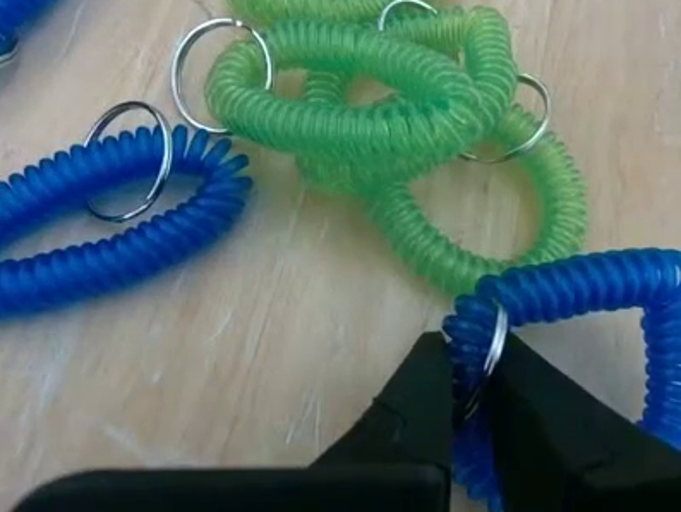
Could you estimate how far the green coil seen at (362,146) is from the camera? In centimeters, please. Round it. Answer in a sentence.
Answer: Relative to the camera, the green coil seen at (362,146) sits at a depth of 10 cm.
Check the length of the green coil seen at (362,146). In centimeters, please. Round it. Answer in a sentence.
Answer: Tip to tip, the green coil seen at (362,146) measures about 6 cm.
